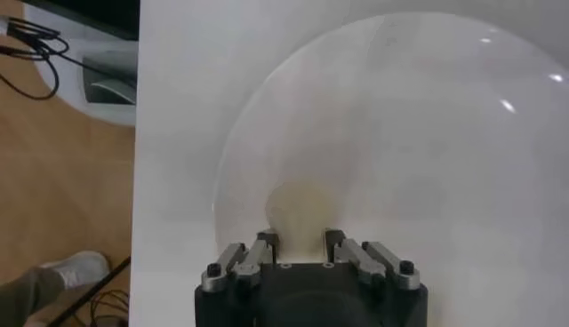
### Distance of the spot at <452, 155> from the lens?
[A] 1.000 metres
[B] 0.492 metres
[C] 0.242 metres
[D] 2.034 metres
C

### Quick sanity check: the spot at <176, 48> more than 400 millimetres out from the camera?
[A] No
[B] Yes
A

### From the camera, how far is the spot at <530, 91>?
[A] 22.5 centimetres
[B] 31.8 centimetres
A

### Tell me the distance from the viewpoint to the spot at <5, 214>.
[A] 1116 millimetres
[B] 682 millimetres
A

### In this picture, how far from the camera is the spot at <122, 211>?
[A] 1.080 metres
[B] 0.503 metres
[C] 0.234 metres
A

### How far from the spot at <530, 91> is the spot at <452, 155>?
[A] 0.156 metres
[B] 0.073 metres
B

